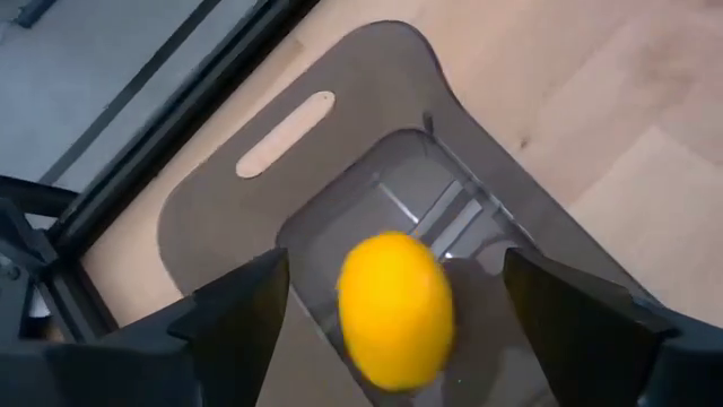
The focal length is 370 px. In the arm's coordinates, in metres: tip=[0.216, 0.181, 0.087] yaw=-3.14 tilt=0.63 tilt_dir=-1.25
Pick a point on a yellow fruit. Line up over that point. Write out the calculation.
Yellow fruit: at (395, 293)
Going straight down, the gripper lands at: (411, 278)
Error right in the image ~ -0.006 m
Error up in the image ~ -0.005 m
Image right, in the arm's axes = (cos(yaw), sin(yaw)) = (cos(-3.14), sin(-3.14)) = (-1.000, -0.002)
Image up, in the arm's axes = (-sin(yaw), cos(yaw)) = (0.002, -1.000)
Move = error right * image right + error up * image up = -0.006 * (-1.000, -0.002) + (-0.005) * (0.002, -1.000) = (0.006, 0.005) m
Target = tip + move = (0.216, 0.181) + (0.006, 0.005) = (0.222, 0.186) m
Distance to move = sqrt(0.006**2 + 0.005**2) = 0.008 m
Lined up already (within 0.02 m)? 0.008 < 0.02, so yes
